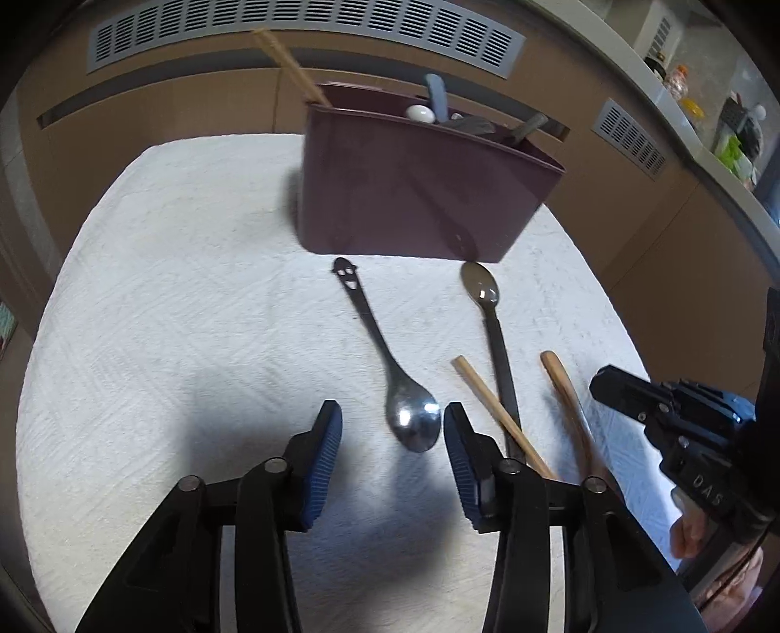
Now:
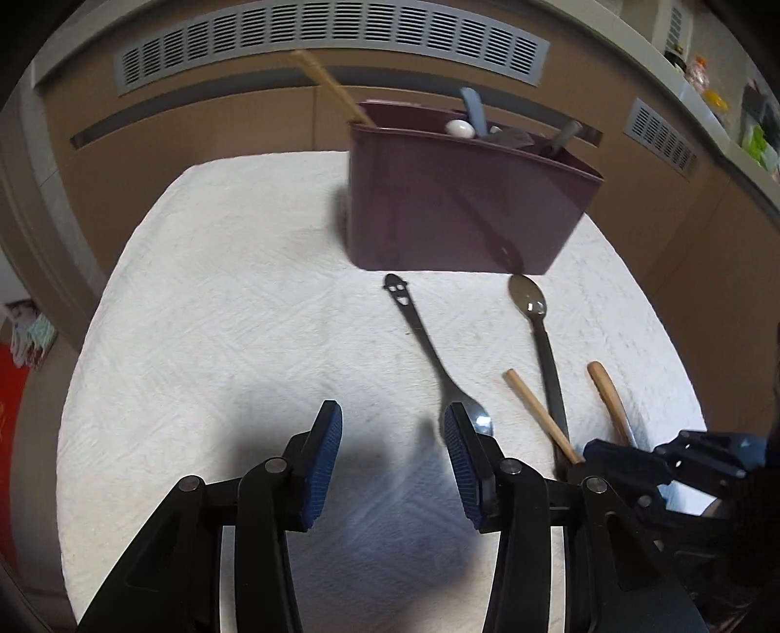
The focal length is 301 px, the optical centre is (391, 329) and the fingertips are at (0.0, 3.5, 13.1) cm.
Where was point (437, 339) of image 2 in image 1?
[384, 324]
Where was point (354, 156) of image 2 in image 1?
[308, 137]
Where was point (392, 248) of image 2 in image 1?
[343, 232]
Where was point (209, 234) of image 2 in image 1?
[162, 216]
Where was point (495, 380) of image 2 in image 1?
[444, 366]
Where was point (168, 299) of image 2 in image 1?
[119, 283]
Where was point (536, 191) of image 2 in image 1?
[495, 180]
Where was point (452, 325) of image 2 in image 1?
[400, 311]
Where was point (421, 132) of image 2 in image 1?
[379, 114]
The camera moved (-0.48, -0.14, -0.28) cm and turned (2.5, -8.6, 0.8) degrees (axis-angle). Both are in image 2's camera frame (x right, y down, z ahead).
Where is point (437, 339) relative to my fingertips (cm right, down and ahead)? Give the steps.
Same point in image 1: (384, 324)
Lens distortion: small
With the camera's turn undone = (384, 324) rotated by (-2.5, 8.6, -0.8) degrees = (429, 337)
Disparity in x = 429 - 437 = -8 px, too small to triangulate
Depth ≈ 18.4 cm
Right of the camera = (x - centre x) × depth / focal length = (437 - 391) × 18.4 / 301 = 2.8 cm
Down from the camera = (y - centre y) × depth / focal length = (339 - 329) × 18.4 / 301 = 0.6 cm
Offset = (right, down, depth) - fingertips = (2.8, 0.6, 18.4) - (0.0, 3.5, 13.1) = (2.8, -2.9, 5.3) cm
If I closed now, would that point be between the fingertips? no
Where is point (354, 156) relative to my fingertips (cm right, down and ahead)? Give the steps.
Same point in image 1: (308, 137)
Lens distortion: too large to triangulate
Depth ≈ 14.9 cm
Right of the camera ≈ -2.1 cm
Down from the camera ≈ -9.8 cm
Offset = (right, down, depth) - fingertips = (-2.1, -9.8, 14.9) - (0.0, 3.5, 13.1) = (-2.1, -13.3, 1.8) cm
If I closed now, would that point be between the fingertips? no
